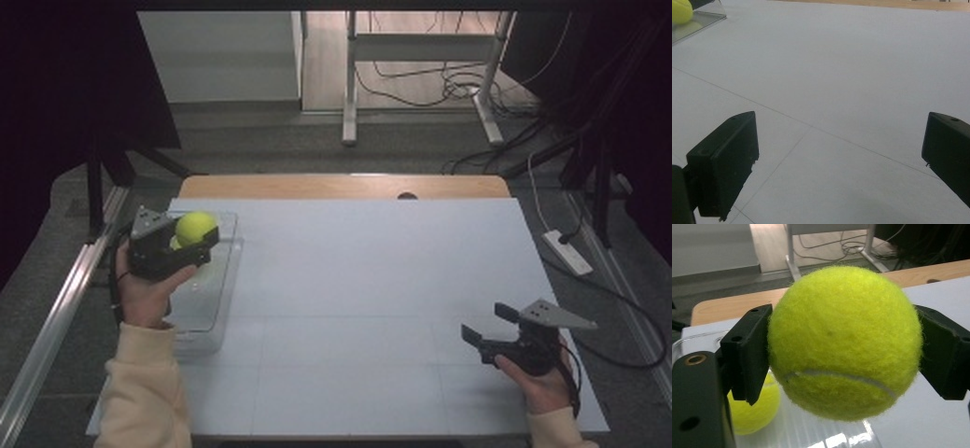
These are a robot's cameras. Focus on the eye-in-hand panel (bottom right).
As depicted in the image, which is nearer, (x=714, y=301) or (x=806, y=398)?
(x=806, y=398)

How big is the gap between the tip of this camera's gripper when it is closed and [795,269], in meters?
1.72

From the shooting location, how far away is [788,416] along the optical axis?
0.24 m

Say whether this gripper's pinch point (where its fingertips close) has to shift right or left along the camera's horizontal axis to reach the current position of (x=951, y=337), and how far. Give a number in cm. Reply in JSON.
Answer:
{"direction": "right", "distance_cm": 4.1}

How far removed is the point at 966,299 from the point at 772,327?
475 mm

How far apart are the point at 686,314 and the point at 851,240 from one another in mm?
1790

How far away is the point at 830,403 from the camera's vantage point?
0.06m

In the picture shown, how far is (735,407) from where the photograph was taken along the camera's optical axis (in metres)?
0.18

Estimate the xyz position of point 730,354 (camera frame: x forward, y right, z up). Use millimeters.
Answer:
(73, -32, -6)

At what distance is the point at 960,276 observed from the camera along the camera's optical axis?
0.52 metres

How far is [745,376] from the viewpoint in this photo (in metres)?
0.07

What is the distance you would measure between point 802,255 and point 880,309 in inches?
82.13

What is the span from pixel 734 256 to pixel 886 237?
1382 millimetres

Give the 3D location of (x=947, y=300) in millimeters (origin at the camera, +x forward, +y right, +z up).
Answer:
(406, 260, 72)

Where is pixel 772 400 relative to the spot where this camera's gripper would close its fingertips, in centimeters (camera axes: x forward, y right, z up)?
(9.3, -5.5, -6.8)

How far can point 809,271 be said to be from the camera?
70.64 inches

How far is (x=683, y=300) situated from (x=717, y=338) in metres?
1.47

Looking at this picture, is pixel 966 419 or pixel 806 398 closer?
pixel 806 398

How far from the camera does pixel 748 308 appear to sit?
406 millimetres

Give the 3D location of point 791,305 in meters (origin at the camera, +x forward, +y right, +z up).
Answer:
(0.067, -0.010, 0.010)

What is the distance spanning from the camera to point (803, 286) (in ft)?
0.22

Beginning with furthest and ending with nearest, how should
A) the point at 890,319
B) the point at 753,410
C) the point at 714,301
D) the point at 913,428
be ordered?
the point at 714,301
the point at 913,428
the point at 753,410
the point at 890,319

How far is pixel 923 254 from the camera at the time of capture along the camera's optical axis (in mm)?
1668

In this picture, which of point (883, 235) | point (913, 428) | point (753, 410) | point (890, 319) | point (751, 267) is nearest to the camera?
point (890, 319)

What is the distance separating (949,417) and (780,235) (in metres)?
2.48

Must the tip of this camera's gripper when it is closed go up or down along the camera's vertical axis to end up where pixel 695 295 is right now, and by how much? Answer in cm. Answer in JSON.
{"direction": "up", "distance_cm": 28.6}

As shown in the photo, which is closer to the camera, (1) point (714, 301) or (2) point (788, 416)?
(2) point (788, 416)
